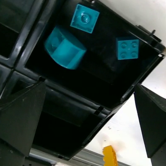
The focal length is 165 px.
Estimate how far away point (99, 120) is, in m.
0.292
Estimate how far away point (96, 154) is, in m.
0.402
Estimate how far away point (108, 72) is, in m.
0.292
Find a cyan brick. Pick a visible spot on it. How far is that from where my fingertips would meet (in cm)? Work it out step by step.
Where the fingertips would meet: at (88, 86), depth ~ 14.9 cm
Cyan brick: at (63, 47), depth ~ 21.8 cm
Forward = object depth - fingertip depth = 21.8 - 14.9 = 6.9 cm
Right of the fingertips ~ -3.6 cm
Down from the fingertips ~ -4.4 cm
Straight-line distance = sqrt(forward**2 + right**2 + down**2) = sqrt(6.9**2 + (-3.6)**2 + (-4.4)**2) = 8.9 cm
